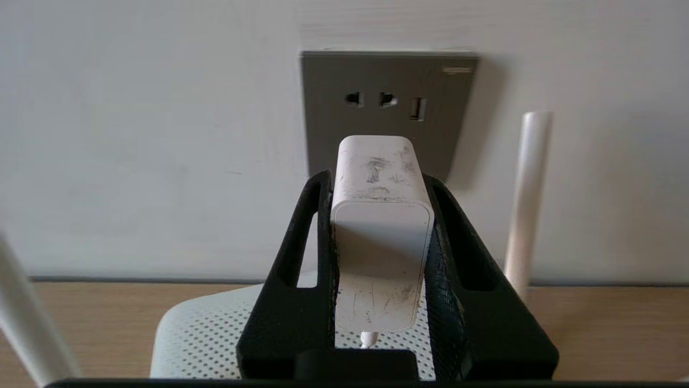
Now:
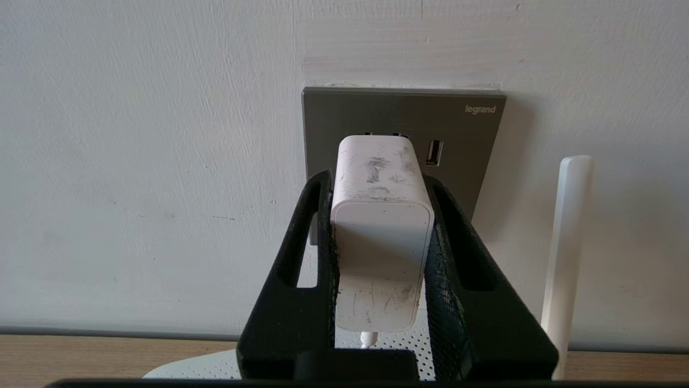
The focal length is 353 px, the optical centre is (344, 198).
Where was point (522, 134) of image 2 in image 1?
[494, 91]
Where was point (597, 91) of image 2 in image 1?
[559, 52]
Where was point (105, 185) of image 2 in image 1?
[124, 144]
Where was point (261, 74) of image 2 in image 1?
[263, 39]
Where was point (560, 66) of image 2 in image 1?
[526, 29]
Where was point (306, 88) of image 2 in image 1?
[303, 52]
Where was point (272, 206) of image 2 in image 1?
[275, 160]
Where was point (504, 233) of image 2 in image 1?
[475, 184]
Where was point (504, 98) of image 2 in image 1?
[477, 59]
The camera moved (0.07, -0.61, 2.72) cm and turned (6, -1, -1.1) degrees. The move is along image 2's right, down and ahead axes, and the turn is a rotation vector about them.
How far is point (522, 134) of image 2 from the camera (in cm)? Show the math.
In image 1: (494, 91)
Lens distortion: small
Corrected for the turn = (494, 91) rotated by (-6, 1, 1.1) degrees = (499, 132)
Shift in x = 499 − 522 = -23 px
Pixels from centre = 499 − 344 = 155 px
Depth = (focal length × move right − pixels from centre × move ahead) / shift = (353 × 0.07 − 155 × 2.72) / (-23) = (24.71 − 421.6) / (-23) = -396.89 / (-23) = 17.3 cm
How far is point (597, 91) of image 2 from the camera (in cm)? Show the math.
In image 1: (559, 52)
Lens distortion: small
Corrected for the turn = (559, 52) rotated by (-6, 1, 1.1) degrees = (562, 96)
Shift in x = 562 − 597 = -35 px
Pixels from centre = 562 − 344 = 218 px
Depth = (focal length × move right − pixels from centre × move ahead) / shift = (353 × 0.07 − 218 × 2.72) / (-35) = (24.71 − 592.96) / (-35) = -568.25 / (-35) = 16.2 cm
